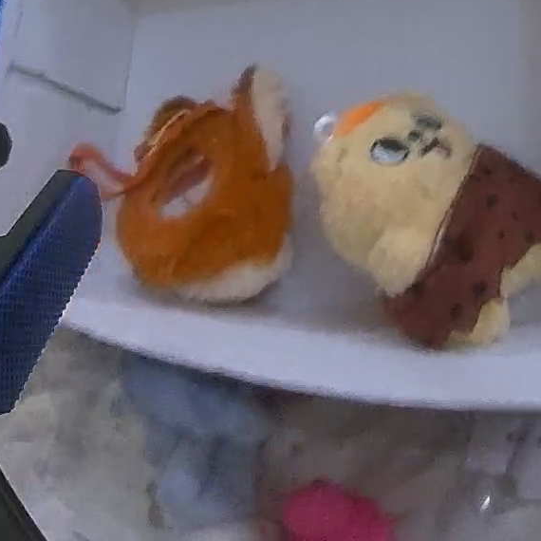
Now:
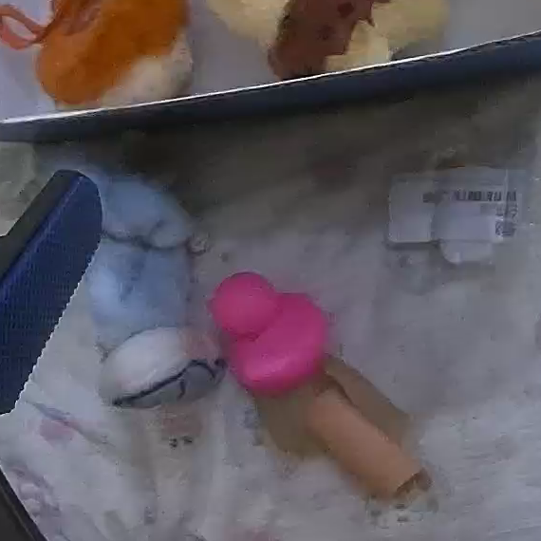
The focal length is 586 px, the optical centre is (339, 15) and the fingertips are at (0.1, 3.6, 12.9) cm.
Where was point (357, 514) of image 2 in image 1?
out of view
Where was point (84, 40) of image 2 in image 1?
[179, 234]
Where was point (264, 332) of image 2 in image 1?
[331, 539]
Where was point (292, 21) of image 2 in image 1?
[421, 290]
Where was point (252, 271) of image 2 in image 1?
[328, 479]
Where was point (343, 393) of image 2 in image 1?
out of view
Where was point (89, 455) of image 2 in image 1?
out of view
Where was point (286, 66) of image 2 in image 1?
[405, 328]
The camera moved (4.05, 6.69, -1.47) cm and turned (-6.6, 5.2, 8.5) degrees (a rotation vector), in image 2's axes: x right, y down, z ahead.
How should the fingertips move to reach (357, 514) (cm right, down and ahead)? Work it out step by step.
Match in image 1: out of view, so can't triangulate
Depth by eye ~ 17.1 cm
Right of the camera ~ 0.7 cm
Down from the camera ~ 20.0 cm
From the fingertips = (right, down, depth) - fingertips = (0.7, 20.0, 17.1) - (0.1, 3.6, 12.9) = (0.6, 16.4, 4.2) cm
Is that point where the fingertips would close? no
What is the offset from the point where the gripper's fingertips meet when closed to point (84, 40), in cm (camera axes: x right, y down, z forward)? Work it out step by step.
Match in image 1: (179, 234)
Lens distortion: too large to triangulate
Depth by eye ~ 26.2 cm
Right of the camera ~ -12.2 cm
Down from the camera ~ 1.2 cm
From the fingertips = (right, down, depth) - fingertips = (-12.2, 1.2, 26.2) - (0.1, 3.6, 12.9) = (-12.3, -2.4, 13.3) cm
Is that point where the fingertips would close? no
